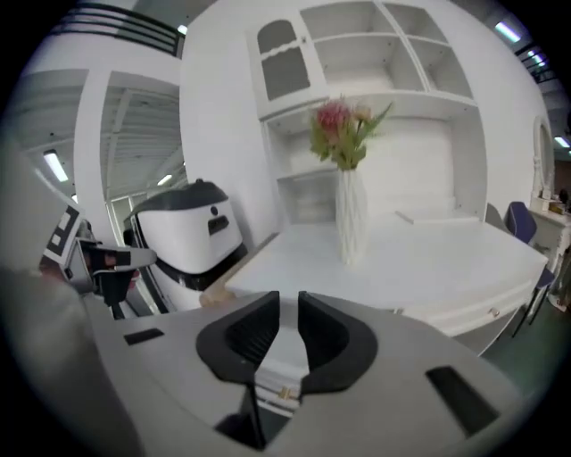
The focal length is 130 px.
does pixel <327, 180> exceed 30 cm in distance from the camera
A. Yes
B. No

A

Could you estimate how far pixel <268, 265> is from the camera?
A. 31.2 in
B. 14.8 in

B

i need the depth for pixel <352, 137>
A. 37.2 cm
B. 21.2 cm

B

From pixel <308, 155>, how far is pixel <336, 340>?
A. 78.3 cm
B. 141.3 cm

A

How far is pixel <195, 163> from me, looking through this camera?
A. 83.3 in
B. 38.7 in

B

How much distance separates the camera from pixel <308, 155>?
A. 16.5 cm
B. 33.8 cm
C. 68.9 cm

C

